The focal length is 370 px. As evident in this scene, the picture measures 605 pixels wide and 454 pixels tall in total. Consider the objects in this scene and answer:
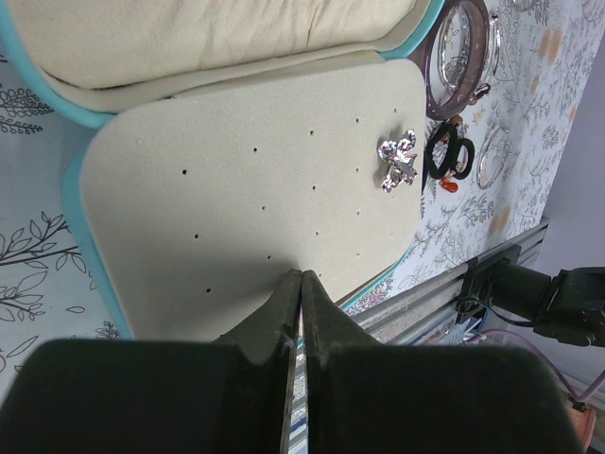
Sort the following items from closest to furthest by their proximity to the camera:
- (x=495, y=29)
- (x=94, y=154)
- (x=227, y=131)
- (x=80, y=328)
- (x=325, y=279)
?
(x=94, y=154), (x=227, y=131), (x=80, y=328), (x=325, y=279), (x=495, y=29)

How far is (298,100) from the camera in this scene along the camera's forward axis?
12.2cm

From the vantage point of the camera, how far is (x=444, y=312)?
0.417 m

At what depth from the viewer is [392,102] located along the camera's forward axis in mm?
157

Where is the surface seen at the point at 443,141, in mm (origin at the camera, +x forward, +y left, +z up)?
(277, -105, 69)

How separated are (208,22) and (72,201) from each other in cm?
6.1

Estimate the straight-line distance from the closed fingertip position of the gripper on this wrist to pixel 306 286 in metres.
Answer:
0.028

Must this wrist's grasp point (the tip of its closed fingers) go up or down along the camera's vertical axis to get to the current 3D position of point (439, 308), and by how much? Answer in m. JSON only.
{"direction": "down", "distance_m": 0.065}

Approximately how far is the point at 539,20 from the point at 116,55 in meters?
0.413

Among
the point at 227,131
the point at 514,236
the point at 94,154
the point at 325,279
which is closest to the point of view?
the point at 94,154

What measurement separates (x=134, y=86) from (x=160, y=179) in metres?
0.025

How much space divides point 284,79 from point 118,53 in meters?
0.048

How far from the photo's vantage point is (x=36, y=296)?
0.379 ft

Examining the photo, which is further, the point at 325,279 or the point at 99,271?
the point at 325,279

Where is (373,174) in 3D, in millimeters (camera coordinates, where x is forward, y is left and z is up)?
(163, -31, 26)

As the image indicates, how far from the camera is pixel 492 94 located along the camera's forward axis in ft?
1.060

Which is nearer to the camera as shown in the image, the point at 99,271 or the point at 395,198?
the point at 99,271

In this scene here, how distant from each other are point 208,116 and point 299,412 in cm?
21.9

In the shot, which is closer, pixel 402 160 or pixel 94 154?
pixel 94 154

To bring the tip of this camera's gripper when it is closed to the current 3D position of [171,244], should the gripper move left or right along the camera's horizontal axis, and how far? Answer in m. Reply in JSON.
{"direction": "left", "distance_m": 0.035}

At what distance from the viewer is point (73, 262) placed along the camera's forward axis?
0.120 metres

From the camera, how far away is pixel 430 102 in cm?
23.7

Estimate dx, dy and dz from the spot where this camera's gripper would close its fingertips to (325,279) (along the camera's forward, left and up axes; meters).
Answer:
(0.014, -0.013, -0.002)

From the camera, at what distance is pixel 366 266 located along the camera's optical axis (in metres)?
0.182

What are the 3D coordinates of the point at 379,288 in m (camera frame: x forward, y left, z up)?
(0.283, -0.058, -0.044)

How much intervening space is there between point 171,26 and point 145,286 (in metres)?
0.070

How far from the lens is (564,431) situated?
31 mm
